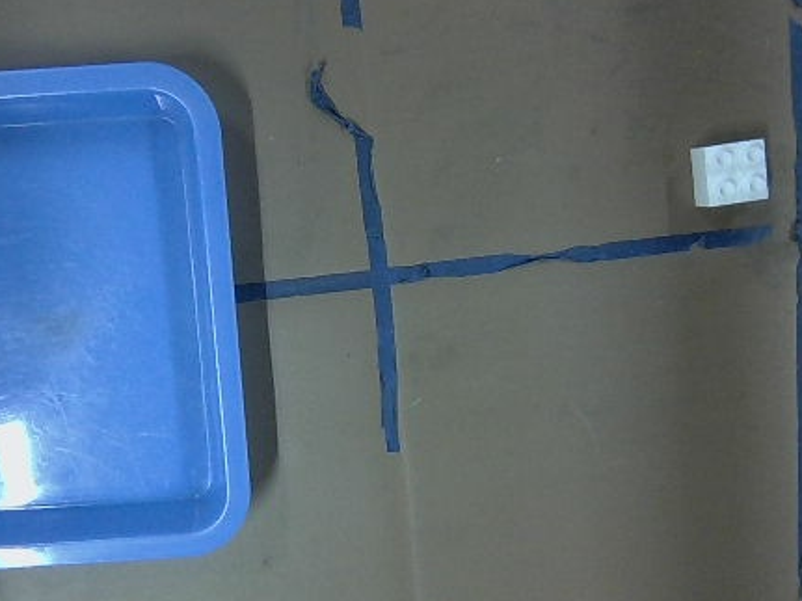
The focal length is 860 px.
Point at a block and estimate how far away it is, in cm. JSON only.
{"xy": [730, 170], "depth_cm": 45.7}
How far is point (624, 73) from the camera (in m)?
0.47
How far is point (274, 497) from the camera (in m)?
0.50
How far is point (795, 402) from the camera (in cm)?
49.8
